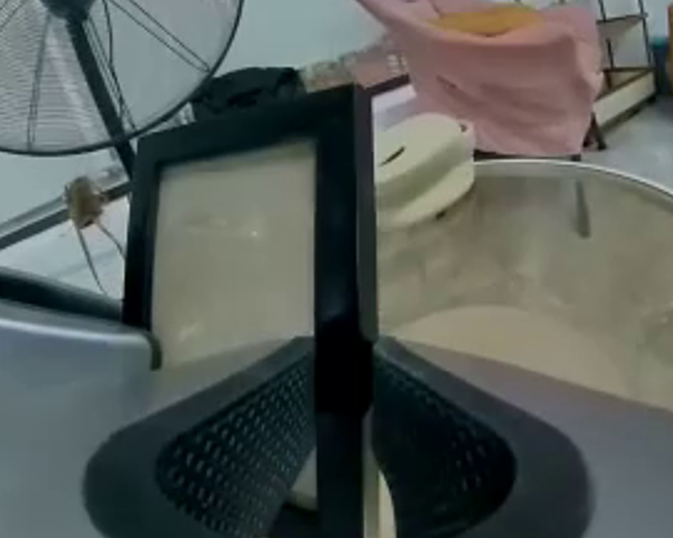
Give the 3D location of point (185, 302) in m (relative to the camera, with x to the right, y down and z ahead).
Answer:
(-0.059, 0.015, 0.147)

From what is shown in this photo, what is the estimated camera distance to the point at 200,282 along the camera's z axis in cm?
14.5

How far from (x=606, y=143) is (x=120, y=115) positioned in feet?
5.833

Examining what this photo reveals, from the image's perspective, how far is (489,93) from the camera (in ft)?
3.005

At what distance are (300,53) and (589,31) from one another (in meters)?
1.120

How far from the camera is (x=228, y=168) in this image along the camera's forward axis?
0.451 feet

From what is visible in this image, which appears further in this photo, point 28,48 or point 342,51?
point 342,51

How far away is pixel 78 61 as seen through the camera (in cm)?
62.5

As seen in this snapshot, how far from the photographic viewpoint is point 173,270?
0.148 m

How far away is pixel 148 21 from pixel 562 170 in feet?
2.697

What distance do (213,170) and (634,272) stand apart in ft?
1.653

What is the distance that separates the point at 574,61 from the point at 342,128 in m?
0.967

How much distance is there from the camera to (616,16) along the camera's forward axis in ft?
4.710

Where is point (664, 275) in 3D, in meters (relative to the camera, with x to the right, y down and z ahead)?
(0.375, 0.028, 0.362)

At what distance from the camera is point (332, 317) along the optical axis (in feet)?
0.407

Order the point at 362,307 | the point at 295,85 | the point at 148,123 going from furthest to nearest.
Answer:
the point at 295,85
the point at 148,123
the point at 362,307

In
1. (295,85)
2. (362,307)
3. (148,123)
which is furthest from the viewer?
(295,85)

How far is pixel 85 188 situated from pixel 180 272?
4.731ft

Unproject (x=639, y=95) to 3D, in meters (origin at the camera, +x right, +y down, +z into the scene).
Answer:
(1.481, -0.751, 1.386)

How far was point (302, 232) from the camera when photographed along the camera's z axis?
129mm

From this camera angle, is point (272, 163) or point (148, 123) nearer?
point (272, 163)

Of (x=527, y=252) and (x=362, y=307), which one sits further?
(x=527, y=252)

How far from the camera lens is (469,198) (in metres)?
0.530
